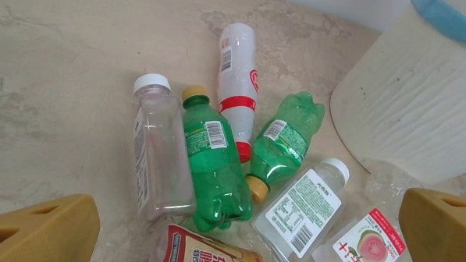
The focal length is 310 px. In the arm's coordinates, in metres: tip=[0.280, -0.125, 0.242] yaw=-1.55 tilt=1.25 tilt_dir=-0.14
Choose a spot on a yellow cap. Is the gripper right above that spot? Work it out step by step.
Yellow cap: pixel (195, 92)
Going straight down, the gripper lands: below the picture
Offset right in the picture: about 0.017 m
Offset up in the picture: about 0.206 m
Picture right, in the arm's axes = (cos(yaw), sin(yaw)) = (cos(-1.55), sin(-1.55)) = (0.021, -1.000)
Picture up, in the arm's axes = (-sin(yaw), cos(yaw)) = (1.000, 0.021)
Move = offset right * picture right + offset up * picture up = 0.017 * (0.021, -1.000) + 0.206 * (1.000, 0.021) = (0.206, -0.013) m
Target = tip + move = (0.280, -0.125) + (0.206, -0.013) = (0.486, -0.138) m
Distance to move = sqrt(0.206^2 + (-0.013)^2) = 0.206 m
Lined up (within 0.02 m)? 0.206 >= 0.02, so no
